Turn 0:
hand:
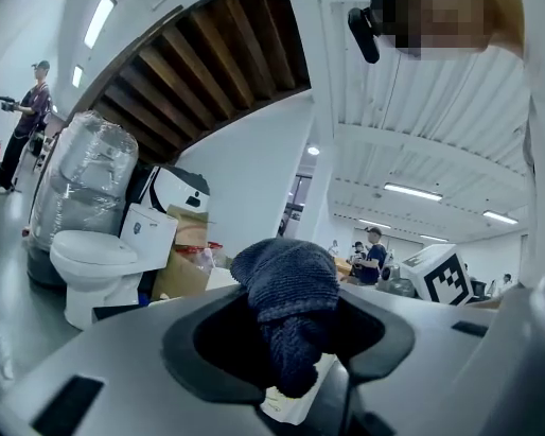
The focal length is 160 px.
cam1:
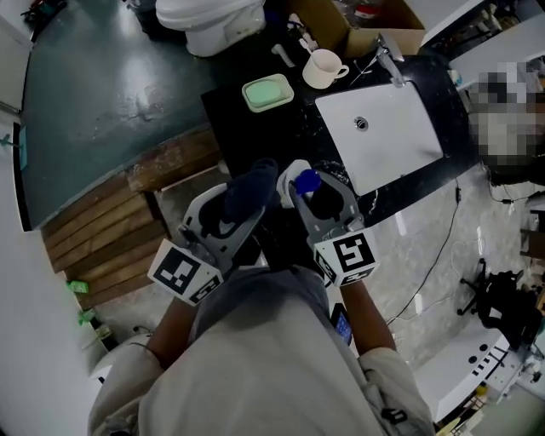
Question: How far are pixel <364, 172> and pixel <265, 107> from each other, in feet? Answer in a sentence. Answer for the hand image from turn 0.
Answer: Pixel <364, 172> and pixel <265, 107> are 7.9 feet apart.

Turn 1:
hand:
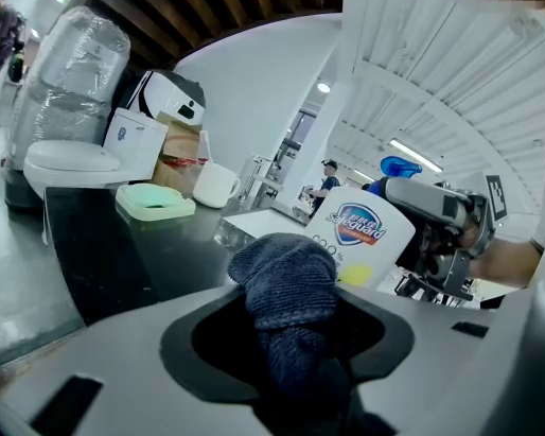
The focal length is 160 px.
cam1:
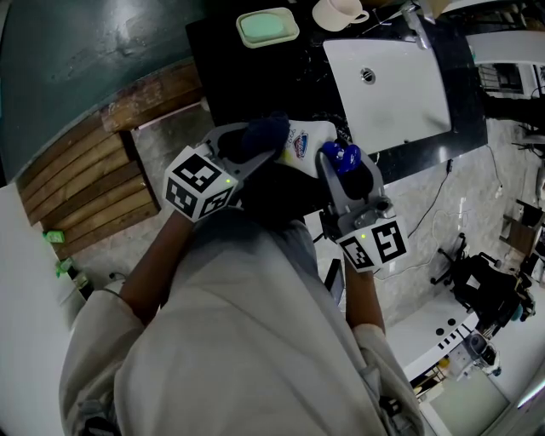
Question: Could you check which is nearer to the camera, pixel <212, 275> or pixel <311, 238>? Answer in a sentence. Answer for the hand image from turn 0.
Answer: Weighing pixel <212, 275> against pixel <311, 238> for camera distance, the nearer is pixel <212, 275>.

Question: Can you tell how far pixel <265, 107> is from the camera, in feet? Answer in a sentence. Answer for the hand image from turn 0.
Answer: Relative to the camera, pixel <265, 107> sits at a depth of 5.7 feet.

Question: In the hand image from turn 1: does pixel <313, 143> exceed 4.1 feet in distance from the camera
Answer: Yes.

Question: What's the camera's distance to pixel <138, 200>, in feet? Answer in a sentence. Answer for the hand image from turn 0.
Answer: Seen from the camera, pixel <138, 200> lies at a depth of 3.8 feet.

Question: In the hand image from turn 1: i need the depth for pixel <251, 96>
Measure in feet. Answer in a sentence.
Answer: Seen from the camera, pixel <251, 96> lies at a depth of 3.9 feet.

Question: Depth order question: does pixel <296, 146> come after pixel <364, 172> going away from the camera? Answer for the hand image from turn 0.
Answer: No.

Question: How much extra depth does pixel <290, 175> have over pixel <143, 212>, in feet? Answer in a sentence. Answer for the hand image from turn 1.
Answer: Taking pixel <143, 212> as the reference, pixel <290, 175> is farther away by 6.0 feet.

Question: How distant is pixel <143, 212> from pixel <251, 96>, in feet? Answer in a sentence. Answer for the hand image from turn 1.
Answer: The actual distance between pixel <251, 96> and pixel <143, 212> is close to 4.7 feet.

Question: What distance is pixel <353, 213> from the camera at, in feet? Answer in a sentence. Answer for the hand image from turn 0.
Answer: The distance from the camera to pixel <353, 213> comes out to 14.9 feet.

